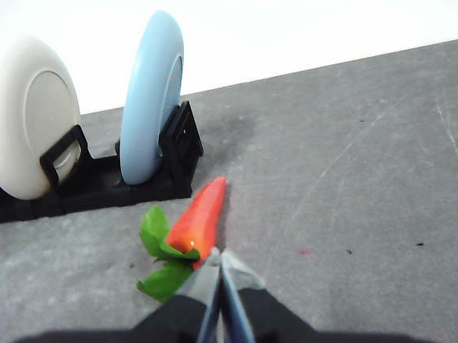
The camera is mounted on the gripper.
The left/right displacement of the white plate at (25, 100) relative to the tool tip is 8 inches to the left.
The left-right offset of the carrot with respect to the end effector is 1 inch to the left.
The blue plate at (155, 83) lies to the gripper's left.
